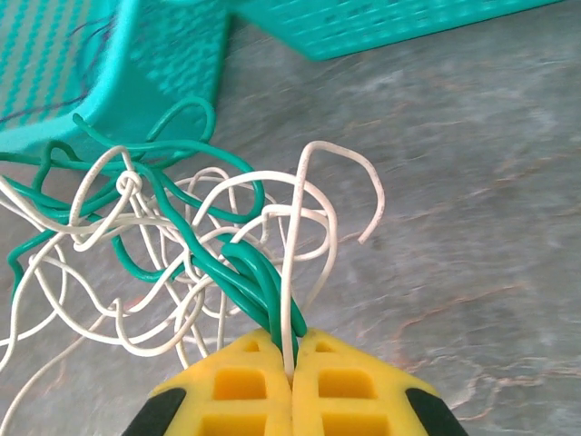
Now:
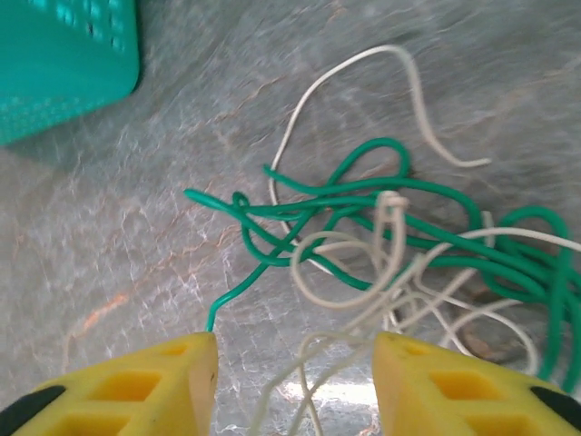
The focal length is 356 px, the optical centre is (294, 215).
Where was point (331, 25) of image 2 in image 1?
[341, 142]
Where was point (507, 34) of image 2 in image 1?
[438, 171]
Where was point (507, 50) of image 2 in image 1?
[437, 180]
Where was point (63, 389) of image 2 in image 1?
on the gripper
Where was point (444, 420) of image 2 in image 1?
on the gripper
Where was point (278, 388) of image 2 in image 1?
hidden
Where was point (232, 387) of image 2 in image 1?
hidden
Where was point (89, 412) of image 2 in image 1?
on the gripper
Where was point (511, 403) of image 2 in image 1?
on the gripper
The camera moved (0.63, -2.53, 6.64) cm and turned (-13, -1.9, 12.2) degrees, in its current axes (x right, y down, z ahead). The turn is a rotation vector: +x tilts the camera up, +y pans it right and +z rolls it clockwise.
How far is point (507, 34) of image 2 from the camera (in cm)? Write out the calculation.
Same point in image 1: (438, 171)
Lens distortion: small
Corrected for the turn = (438, 171) rotated by (13, 1.9, -12.2) degrees = (439, 50)
Shift in x = 439 - 507 = -68 px
Pixels from centre = 439 - 294 = 145 px
Depth = (focal length * move right - pixels from centre * move ahead) / shift = (356 * 0.63 - 145 * 6.64) / (-68) = (224.28 - 962.8) / (-68) = -738.52 / (-68) = 10.9 cm
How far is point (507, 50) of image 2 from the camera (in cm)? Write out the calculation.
Same point in image 1: (437, 180)
Lens distortion: small
Corrected for the turn = (437, 180) rotated by (13, 1.9, -12.2) degrees = (440, 61)
Shift in x = 440 - 507 = -67 px
Pixels from centre = 440 - 294 = 146 px
Depth = (focal length * move right - pixels from centre * move ahead) / shift = (356 * 0.63 - 146 * 6.64) / (-67) = (224.28 - 969.44) / (-67) = -745.16 / (-67) = 11.1 cm
